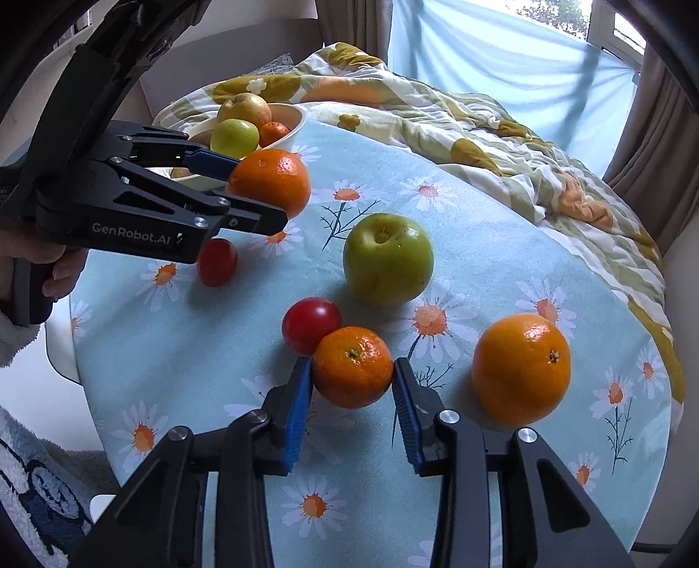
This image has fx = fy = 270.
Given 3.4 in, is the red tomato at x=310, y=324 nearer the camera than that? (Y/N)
N
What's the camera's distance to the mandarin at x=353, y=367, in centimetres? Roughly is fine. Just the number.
11
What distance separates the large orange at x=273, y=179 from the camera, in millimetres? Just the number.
141
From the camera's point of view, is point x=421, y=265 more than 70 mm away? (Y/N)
Y
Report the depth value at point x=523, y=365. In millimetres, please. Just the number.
99
